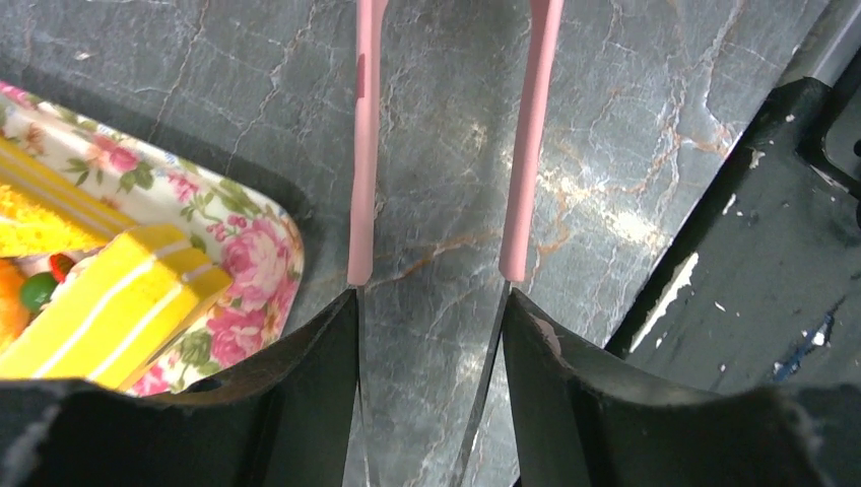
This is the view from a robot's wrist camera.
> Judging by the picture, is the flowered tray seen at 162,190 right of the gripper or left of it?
left
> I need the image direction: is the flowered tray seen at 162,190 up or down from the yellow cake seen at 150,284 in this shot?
up
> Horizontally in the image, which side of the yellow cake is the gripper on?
right
